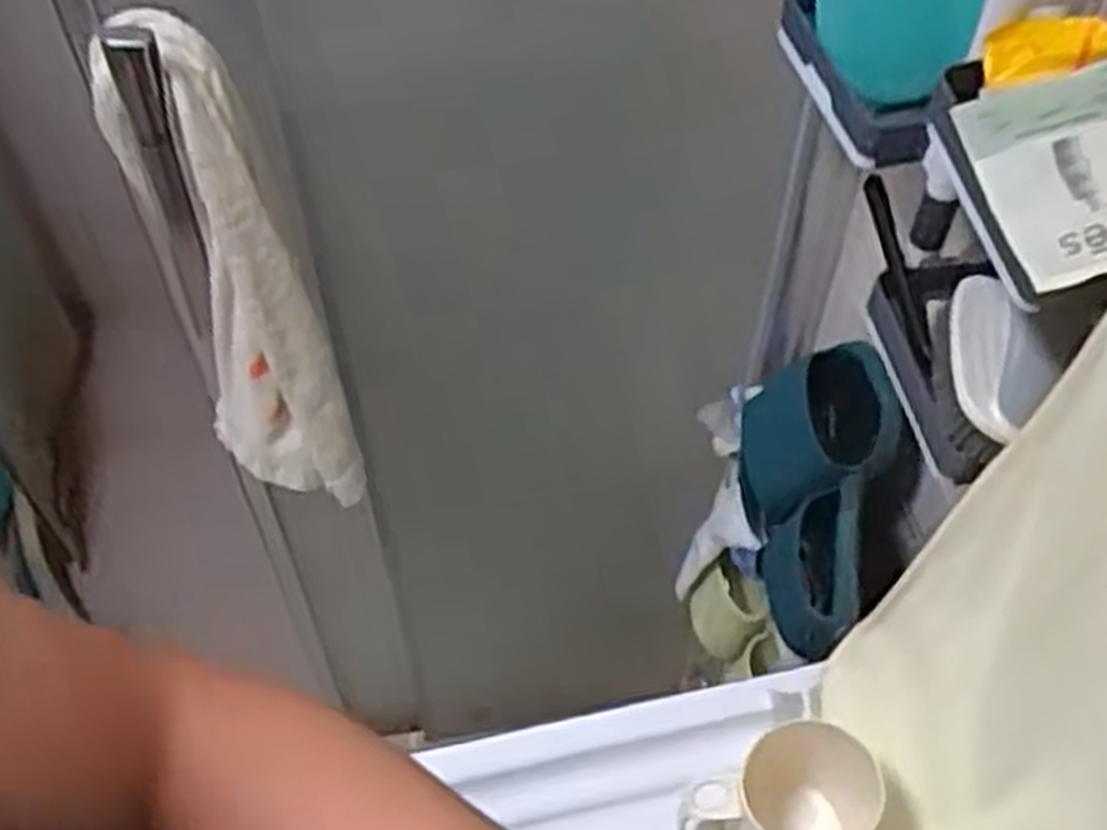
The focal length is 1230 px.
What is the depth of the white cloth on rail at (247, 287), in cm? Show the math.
Endpoints: (131, 7), (317, 489)
Actual span ≈ 34.7 cm
Span in pixels = sqrt((317 - 131)^2 + (489 - 7)^2) = 517 px
Depth = focal length * actual span / span in pixels = 1230 * 34.7 / 517 = 82.6 cm
